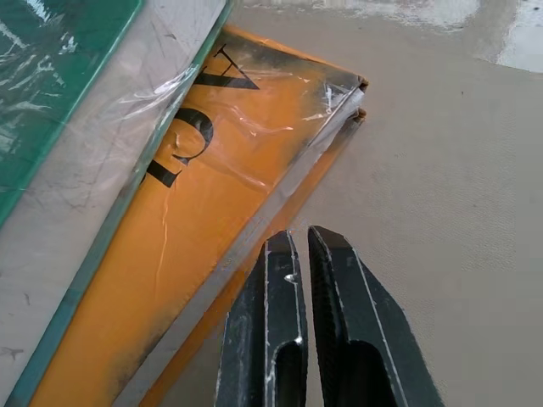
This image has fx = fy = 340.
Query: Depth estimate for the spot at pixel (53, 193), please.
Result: 0.088 m
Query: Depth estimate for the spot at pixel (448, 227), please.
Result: 0.108 m
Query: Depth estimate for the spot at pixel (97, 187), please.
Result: 0.098 m
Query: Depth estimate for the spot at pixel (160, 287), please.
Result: 0.100 m
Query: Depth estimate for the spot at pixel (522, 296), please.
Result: 0.096 m
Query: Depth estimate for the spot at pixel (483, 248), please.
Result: 0.103 m
